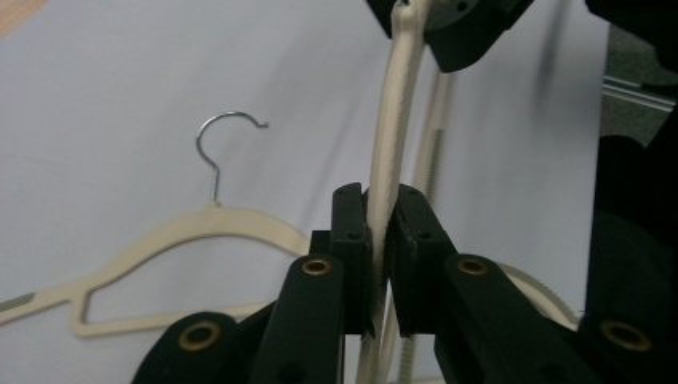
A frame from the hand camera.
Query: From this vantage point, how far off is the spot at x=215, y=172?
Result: 241 millimeters
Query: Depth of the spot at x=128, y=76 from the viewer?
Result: 285 millimeters
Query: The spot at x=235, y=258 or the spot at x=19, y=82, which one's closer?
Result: The spot at x=235, y=258
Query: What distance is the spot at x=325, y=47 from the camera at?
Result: 298 millimeters
